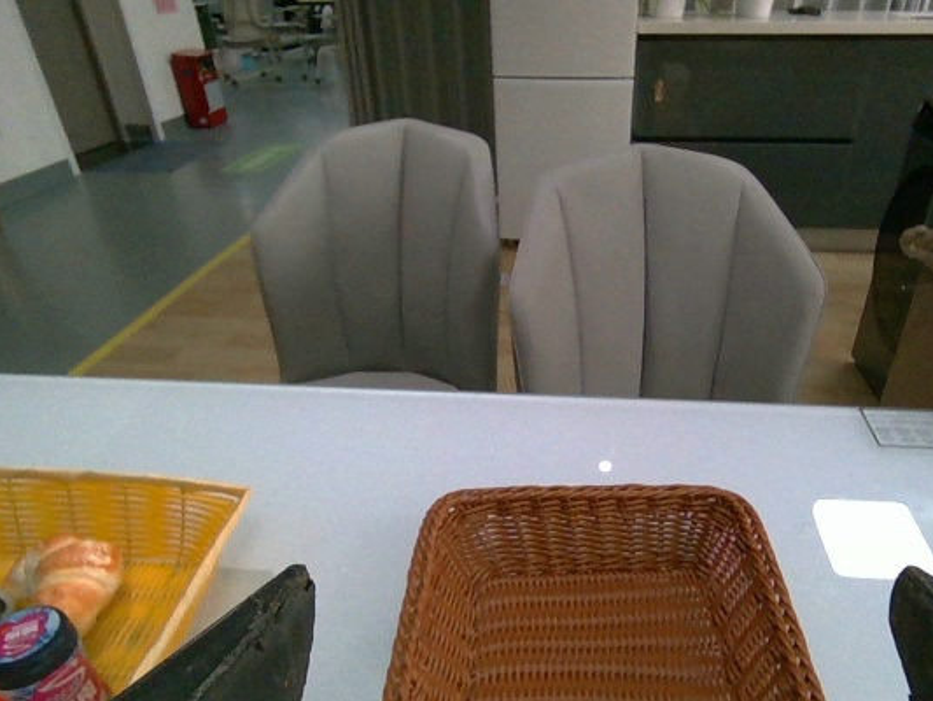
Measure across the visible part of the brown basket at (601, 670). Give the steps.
True size ≈ 24.9 cm
Edges: (392, 662), (809, 662)
Size in the image = 809 − 392 = 417 px
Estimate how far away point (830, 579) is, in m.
0.561
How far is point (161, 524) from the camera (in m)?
0.567
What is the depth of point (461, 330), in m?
1.202
